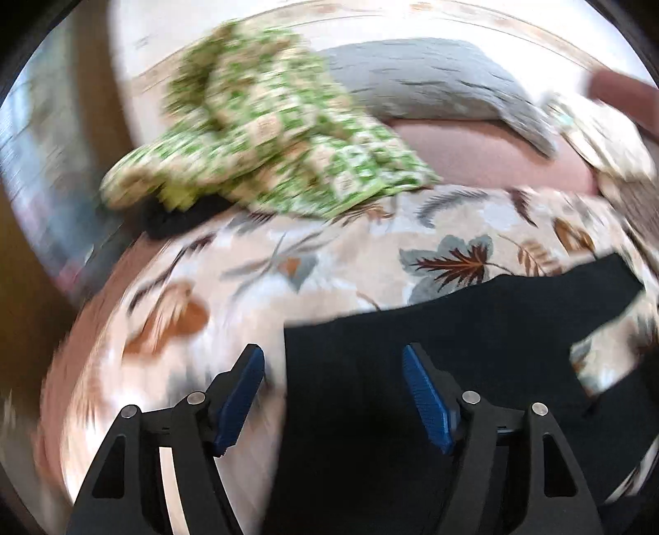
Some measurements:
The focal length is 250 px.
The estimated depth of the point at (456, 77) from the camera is 351 mm.
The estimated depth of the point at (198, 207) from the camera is 454 mm.
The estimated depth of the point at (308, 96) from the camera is 333 mm.
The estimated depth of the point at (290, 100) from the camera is 313 mm.
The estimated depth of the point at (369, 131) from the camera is 409 mm.
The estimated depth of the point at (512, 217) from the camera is 389 mm.
